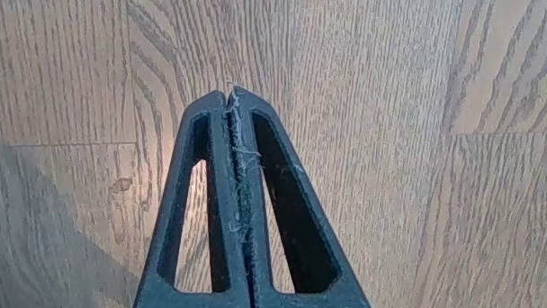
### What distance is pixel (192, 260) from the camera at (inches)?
20.5 inches

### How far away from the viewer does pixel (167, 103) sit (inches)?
17.9 inches

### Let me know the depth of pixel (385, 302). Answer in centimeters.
56.4 centimeters

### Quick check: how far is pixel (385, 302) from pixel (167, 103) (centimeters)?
27.9 centimeters

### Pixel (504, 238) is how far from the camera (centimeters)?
55.0 centimeters

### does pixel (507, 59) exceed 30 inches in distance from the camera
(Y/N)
N

